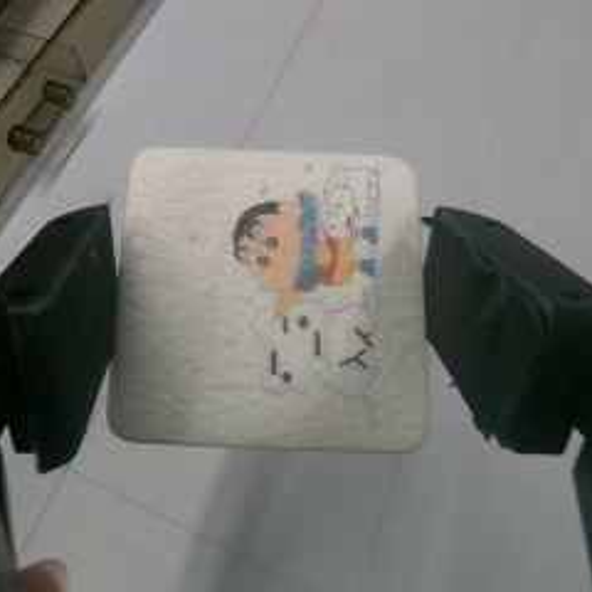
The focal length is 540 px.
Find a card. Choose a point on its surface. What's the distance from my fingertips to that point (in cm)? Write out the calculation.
Where the fingertips would meet: pixel (258, 273), depth ≈ 10.8 cm
Card: pixel (272, 351), depth ≈ 9.5 cm
Forward = object depth - fingertip depth = 9.5 - 10.8 = -1.3 cm
Right of the fingertips ≈ 0.2 cm
Down from the fingertips ≈ 1.4 cm
Distance = sqrt(forward^2 + right^2 + down^2) = sqrt((-1.3)^2 + 0.2^2 + 1.4^2) = 1.9 cm
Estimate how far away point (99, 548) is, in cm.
15.6
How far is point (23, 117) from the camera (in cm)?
20.8
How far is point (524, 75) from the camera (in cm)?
22.0
